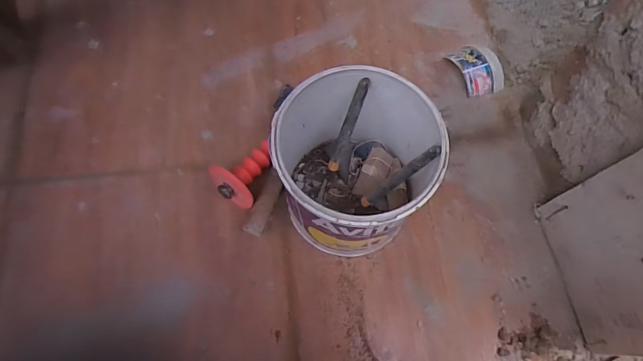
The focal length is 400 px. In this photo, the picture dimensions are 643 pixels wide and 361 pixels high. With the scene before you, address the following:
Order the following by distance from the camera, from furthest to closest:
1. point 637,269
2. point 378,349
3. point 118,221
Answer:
1. point 118,221
2. point 378,349
3. point 637,269

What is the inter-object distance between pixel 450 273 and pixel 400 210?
0.210m

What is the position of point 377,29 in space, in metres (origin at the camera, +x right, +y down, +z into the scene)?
(0.099, -0.264, 0.693)

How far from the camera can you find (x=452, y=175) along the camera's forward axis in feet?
1.973

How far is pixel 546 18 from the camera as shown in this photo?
69.3 cm

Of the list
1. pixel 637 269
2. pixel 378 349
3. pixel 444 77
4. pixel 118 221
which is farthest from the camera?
pixel 444 77

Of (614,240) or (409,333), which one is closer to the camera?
(614,240)

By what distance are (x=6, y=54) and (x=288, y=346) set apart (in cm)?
56.6

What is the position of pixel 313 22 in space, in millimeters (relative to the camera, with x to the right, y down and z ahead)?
(-13, -277, 692)

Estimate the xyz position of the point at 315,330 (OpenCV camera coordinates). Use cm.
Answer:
(-0.8, 19.8, 52.2)

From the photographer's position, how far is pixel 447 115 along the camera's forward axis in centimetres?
65.2

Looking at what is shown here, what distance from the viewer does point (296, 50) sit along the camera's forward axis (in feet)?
2.207

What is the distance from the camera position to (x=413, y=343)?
0.516 meters

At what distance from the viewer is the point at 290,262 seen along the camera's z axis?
0.556 meters

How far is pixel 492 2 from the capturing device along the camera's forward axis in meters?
0.714

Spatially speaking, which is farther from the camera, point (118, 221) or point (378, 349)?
point (118, 221)

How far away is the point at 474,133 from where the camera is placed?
0.627 metres

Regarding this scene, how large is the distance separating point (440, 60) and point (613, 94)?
27.3 centimetres

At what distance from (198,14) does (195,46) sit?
65 millimetres

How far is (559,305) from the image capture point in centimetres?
53.4

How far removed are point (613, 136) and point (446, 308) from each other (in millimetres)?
288

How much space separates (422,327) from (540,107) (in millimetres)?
351

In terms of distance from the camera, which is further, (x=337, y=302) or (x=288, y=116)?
(x=337, y=302)
